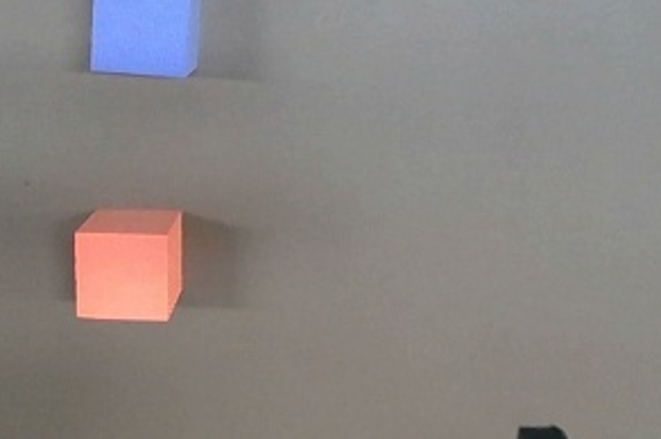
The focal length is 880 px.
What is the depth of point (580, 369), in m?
0.656
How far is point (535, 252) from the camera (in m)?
0.640
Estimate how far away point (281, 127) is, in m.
0.626
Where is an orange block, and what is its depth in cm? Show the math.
Pixel: (127, 247)
Endpoints: (129, 211), (129, 320)
Span in the image = 320 - 211 = 109 px
Real span ≈ 7.4 cm
Depth = focal length × real span / span in the image = 880 × 7.4 / 109 = 59.7 cm
